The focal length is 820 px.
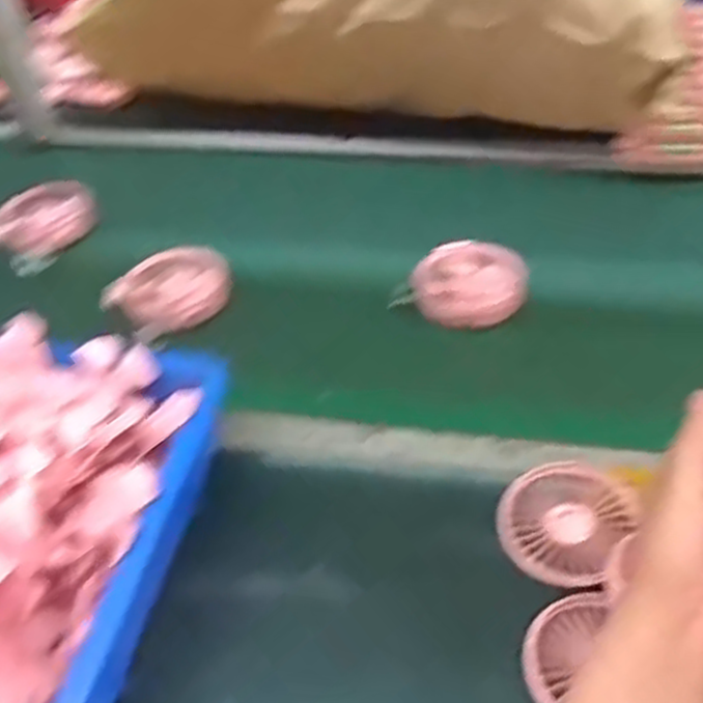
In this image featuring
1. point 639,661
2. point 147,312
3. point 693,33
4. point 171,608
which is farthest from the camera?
point 693,33

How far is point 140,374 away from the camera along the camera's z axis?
591 millimetres

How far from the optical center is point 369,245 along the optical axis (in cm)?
93.4

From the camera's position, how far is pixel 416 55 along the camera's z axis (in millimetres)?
900

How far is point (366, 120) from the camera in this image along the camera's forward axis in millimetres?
1010

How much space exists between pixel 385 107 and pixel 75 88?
0.46 meters

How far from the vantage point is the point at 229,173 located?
0.97m

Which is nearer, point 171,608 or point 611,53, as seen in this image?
point 171,608

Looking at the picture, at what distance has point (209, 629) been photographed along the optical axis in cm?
52.4

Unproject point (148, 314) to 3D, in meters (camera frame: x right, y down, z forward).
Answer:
(-0.182, -0.033, 0.740)

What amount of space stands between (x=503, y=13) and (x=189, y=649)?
2.167 ft

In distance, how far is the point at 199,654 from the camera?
0.52m

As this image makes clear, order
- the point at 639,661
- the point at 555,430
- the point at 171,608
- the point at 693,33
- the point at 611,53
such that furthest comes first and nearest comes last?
the point at 693,33 > the point at 611,53 > the point at 555,430 > the point at 171,608 > the point at 639,661

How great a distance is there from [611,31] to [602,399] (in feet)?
1.27

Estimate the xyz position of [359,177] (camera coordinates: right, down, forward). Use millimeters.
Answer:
(9, -205, 966)

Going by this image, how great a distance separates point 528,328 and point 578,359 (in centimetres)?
4.9

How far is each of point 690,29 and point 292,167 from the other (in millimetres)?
557

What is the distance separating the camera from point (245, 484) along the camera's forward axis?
1.856ft

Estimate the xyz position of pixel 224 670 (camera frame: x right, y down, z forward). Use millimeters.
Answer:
(-79, 198, 516)

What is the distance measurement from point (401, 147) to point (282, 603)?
1.995 ft

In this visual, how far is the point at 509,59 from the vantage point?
0.86 m

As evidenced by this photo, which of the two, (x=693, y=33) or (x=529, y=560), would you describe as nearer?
(x=529, y=560)
